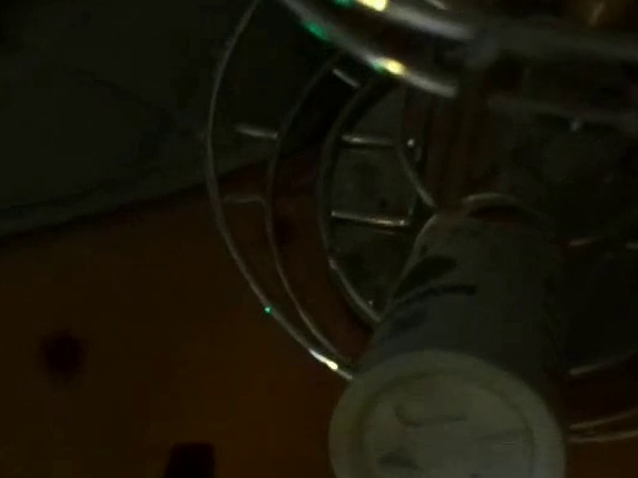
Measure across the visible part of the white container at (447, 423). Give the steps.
True size ≈ 3.7 cm
Edges: (352, 380), (561, 376)
Apparent size = √((561 - 352)² + (380 - 376)²) = 209 px
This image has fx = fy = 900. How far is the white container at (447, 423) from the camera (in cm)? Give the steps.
Depth = focal length · true size / apparent size = 900 · 3.7 / 209 = 15.9 cm
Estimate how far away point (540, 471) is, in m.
0.152
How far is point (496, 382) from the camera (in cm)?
14.9
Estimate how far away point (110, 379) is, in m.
0.262
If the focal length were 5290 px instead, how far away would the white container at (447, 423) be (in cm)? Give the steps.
Depth = focal length · true size / apparent size = 5290 · 3.7 / 209 = 93.7 cm
